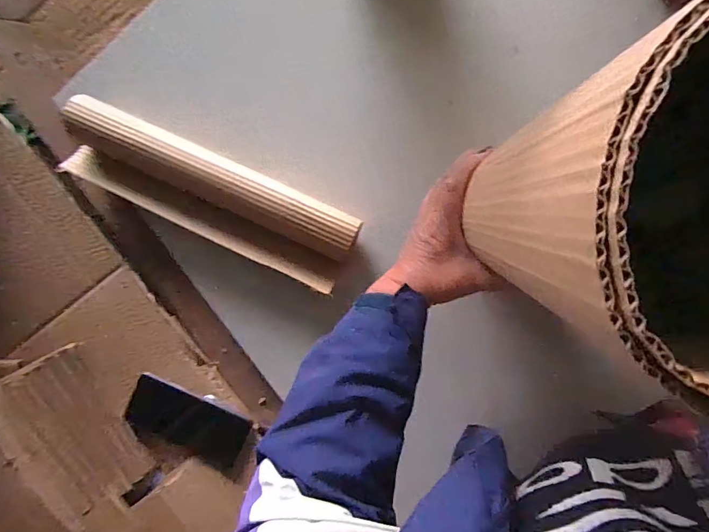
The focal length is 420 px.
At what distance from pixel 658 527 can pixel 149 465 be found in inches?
23.68

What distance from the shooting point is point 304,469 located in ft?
1.053

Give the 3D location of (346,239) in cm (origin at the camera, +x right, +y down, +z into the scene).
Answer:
(-1.0, -3.2, 50.9)

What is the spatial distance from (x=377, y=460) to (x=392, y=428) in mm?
29

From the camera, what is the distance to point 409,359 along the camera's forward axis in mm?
381

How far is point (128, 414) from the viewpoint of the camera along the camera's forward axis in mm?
575

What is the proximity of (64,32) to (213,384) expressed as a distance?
526mm

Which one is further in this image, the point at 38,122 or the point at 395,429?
the point at 38,122

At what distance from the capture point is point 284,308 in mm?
667

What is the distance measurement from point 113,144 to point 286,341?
0.356 metres

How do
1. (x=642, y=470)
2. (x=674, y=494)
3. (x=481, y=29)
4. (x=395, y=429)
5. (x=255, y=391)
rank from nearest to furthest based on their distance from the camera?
(x=674, y=494)
(x=642, y=470)
(x=395, y=429)
(x=481, y=29)
(x=255, y=391)

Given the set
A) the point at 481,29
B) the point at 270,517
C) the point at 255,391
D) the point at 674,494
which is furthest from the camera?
the point at 255,391

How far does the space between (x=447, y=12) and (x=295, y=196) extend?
0.292 meters

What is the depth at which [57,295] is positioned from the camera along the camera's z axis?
1.671 feet

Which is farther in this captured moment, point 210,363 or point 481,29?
point 210,363

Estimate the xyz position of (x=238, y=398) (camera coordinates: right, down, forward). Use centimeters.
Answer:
(-16.4, 18.8, 60.8)

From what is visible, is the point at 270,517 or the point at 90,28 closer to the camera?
the point at 270,517

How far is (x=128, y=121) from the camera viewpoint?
0.545 meters

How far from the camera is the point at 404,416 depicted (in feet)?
1.228

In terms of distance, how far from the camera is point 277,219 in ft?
1.705

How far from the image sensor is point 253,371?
0.641 metres

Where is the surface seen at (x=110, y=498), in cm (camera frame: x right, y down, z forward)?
(-30.2, 28.8, 53.7)

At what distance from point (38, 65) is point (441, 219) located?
60.5 centimetres
